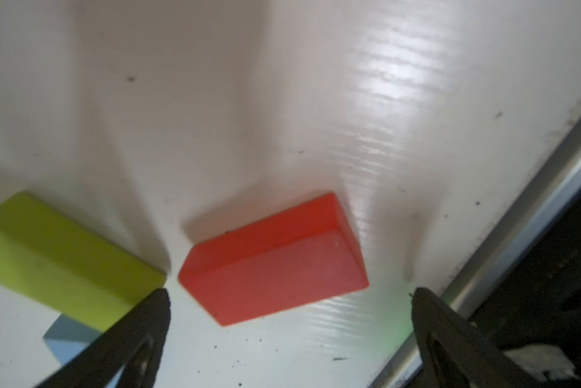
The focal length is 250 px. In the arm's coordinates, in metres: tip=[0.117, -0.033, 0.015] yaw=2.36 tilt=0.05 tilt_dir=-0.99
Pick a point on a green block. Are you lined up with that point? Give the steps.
Green block: at (31, 250)
Spot straight below the gripper: (289, 305)
Gap right in the image ≈ -0.088 m
Gap up in the image ≈ 0.026 m
Image right, in the arm's axes = (cos(yaw), sin(yaw)) = (cos(2.36), sin(2.36)) = (-0.710, 0.704)
Image up, in the arm's axes = (-sin(yaw), cos(yaw)) = (-0.704, -0.710)
Move = gap right × image right + gap up × image up = -0.088 × (-0.710, 0.704) + 0.026 × (-0.704, -0.710) = (0.044, -0.080) m
Target = tip + move = (0.117, -0.033) + (0.044, -0.080) = (0.161, -0.113) m
Length of the move = √(0.044² + (-0.080)²) = 0.091 m
Lined up (within 0.02 m)? 0.091 ≥ 0.02, so no
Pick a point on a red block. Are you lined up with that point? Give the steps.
Red block: at (288, 261)
Spot straight below the gripper: (289, 305)
Gap right in the image ≈ 0.000 m
Gap up in the image ≈ 0.025 m
Image right, in the arm's axes = (cos(yaw), sin(yaw)) = (cos(2.36), sin(2.36)) = (-0.710, 0.704)
Image up, in the arm's axes = (-sin(yaw), cos(yaw)) = (-0.704, -0.710)
Move = gap right × image right + gap up × image up = 0.000 × (-0.710, 0.704) + 0.025 × (-0.704, -0.710) = (-0.018, -0.018) m
Target = tip + move = (0.117, -0.033) + (-0.018, -0.018) = (0.099, -0.051) m
Length of the move = √((-0.018)² + (-0.018)²) = 0.025 m
Lined up (within 0.02 m)? 0.025 ≥ 0.02, so no
